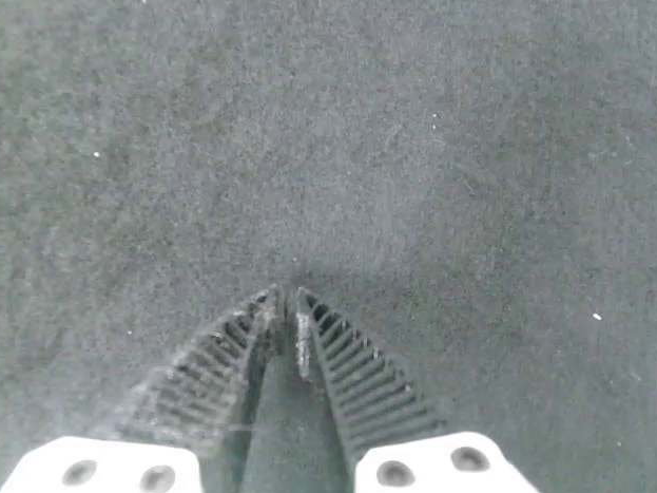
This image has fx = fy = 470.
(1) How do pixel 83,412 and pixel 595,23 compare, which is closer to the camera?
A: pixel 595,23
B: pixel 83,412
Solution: B
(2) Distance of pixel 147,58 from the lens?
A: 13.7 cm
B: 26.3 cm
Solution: A
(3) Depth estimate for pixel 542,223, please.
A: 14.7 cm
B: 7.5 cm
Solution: A
